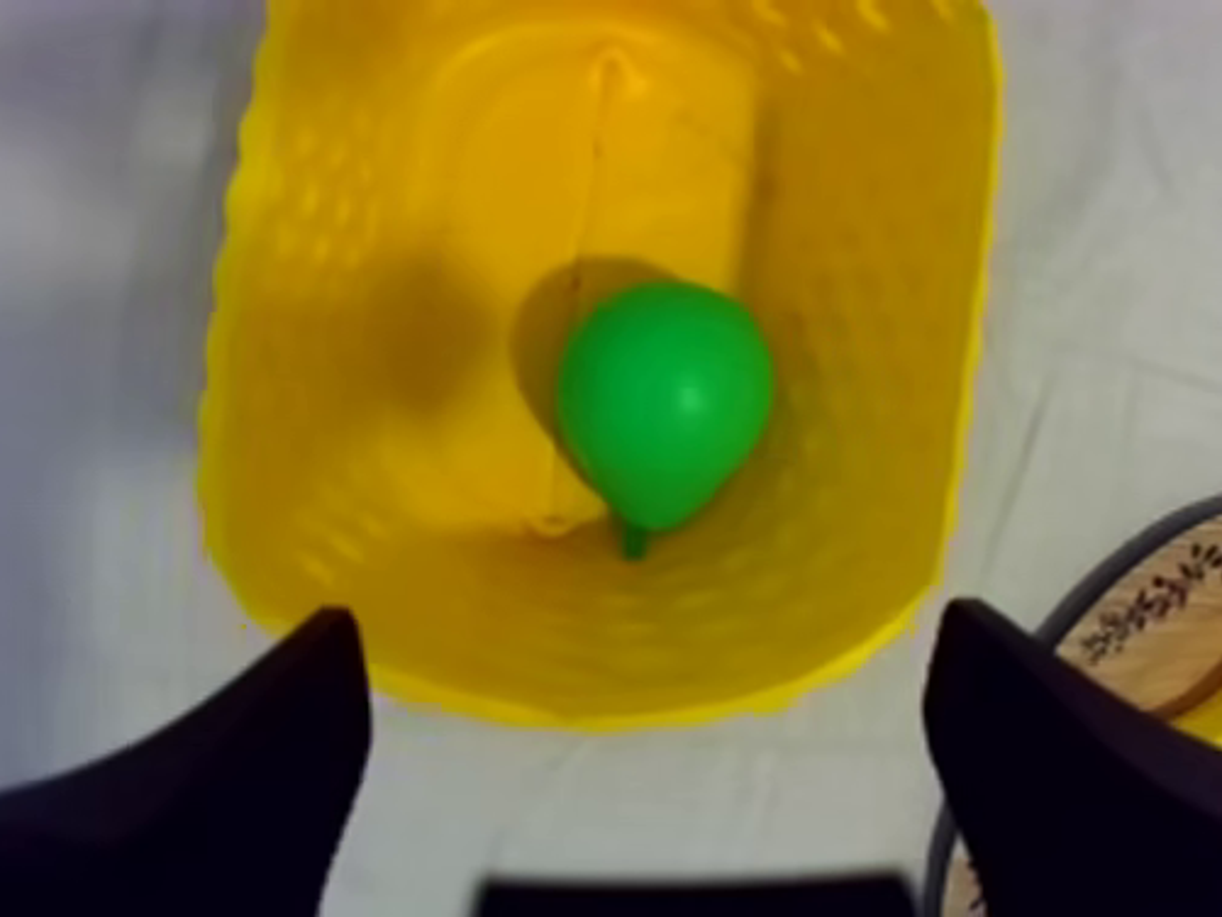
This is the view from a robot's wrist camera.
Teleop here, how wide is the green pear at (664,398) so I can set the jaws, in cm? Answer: 6.8 centimeters
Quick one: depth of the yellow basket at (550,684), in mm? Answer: 231 millimeters
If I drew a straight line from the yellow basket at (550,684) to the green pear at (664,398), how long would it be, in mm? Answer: 87 millimeters
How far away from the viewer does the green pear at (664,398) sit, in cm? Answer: 26.7 centimeters
